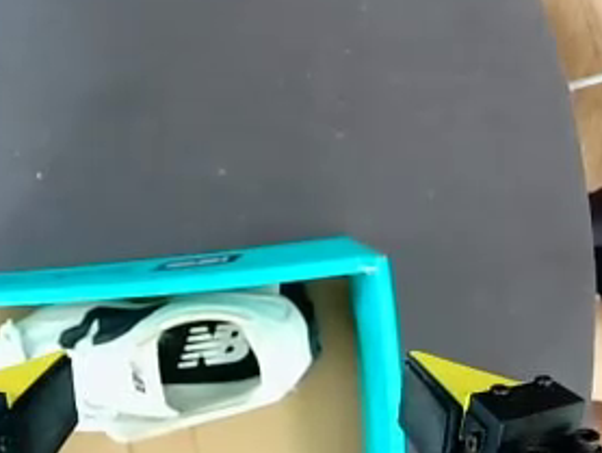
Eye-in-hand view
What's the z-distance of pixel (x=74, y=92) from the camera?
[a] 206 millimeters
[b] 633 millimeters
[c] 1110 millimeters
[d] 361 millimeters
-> d
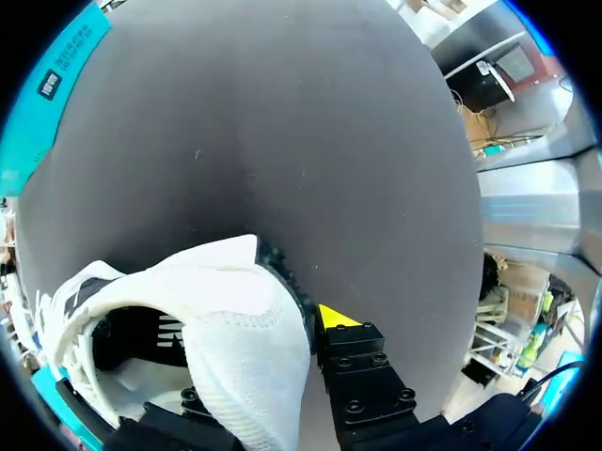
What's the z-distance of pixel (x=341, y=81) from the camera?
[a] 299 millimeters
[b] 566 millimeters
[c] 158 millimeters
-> c
